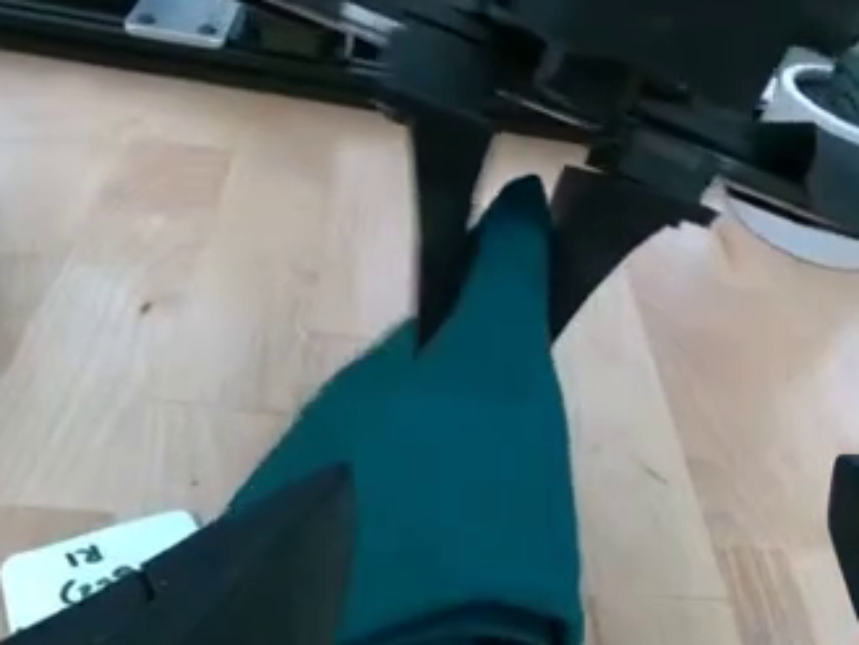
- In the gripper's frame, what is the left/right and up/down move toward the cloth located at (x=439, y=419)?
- left 2.5 centimetres; down 2.4 centimetres
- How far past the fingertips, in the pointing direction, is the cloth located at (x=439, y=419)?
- 7.0 centimetres
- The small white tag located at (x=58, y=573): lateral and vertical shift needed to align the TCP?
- left 12.9 centimetres; down 7.9 centimetres
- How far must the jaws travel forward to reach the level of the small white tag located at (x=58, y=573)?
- 9.1 centimetres
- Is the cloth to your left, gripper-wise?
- yes
